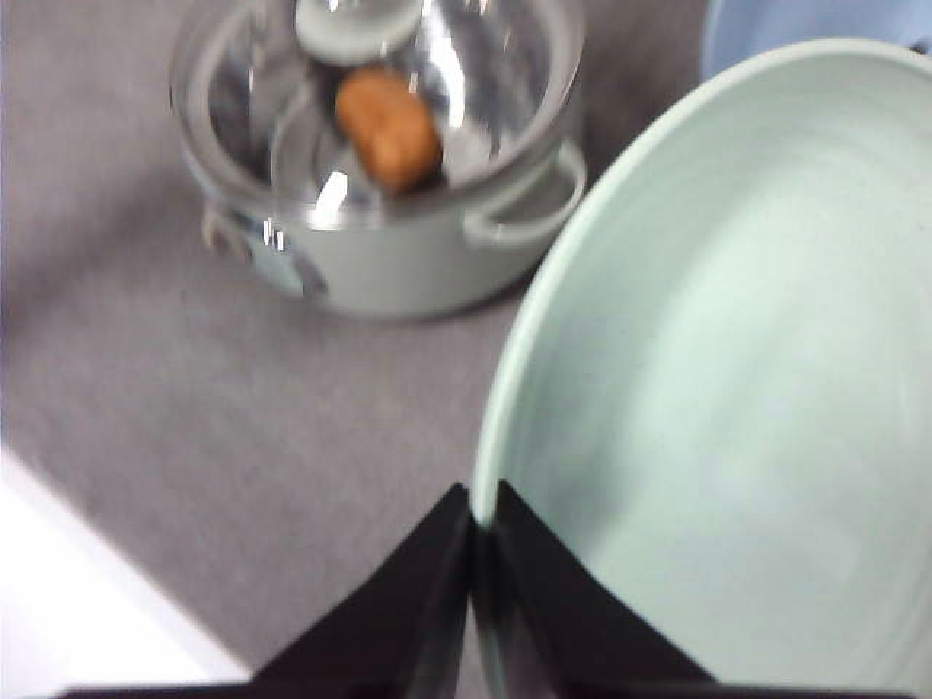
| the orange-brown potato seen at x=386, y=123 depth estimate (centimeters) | 40.8 |
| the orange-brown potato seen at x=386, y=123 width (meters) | 0.052 |
